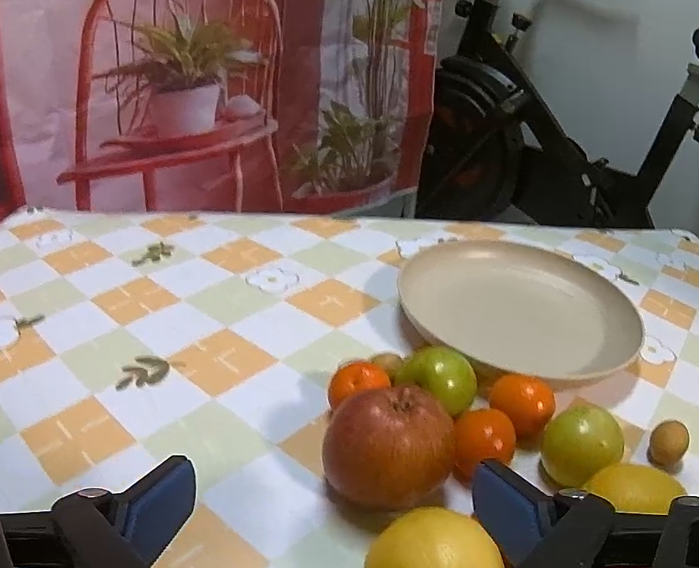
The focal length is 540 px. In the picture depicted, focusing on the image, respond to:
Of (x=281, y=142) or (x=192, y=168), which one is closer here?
(x=192, y=168)

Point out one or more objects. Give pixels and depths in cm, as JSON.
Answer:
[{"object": "checked tablecloth", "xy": [67, 356], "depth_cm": 34.0}, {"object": "red apple", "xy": [388, 447], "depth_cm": 23.0}, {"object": "yellow fruit", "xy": [434, 563], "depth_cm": 17.6}]

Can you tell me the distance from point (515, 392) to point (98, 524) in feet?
0.858

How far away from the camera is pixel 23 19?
2.019 feet

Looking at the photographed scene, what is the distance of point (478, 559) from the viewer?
0.586 ft

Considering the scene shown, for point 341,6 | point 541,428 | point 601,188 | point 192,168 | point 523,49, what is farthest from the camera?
point 523,49

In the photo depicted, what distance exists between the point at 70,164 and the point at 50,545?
84.1cm

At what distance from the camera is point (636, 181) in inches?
45.37

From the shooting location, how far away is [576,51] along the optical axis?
1.398m

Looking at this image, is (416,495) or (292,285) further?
(292,285)

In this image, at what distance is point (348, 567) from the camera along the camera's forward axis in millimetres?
224

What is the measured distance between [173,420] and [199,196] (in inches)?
30.21

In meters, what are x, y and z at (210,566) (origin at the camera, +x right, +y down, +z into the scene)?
(-0.064, 0.129, 0.218)

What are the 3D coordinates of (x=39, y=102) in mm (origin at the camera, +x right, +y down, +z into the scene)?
(-466, -290, 695)

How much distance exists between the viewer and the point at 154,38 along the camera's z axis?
0.795 metres

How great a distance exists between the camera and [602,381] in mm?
358

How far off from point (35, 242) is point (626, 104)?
4.855 feet

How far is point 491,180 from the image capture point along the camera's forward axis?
1454 mm
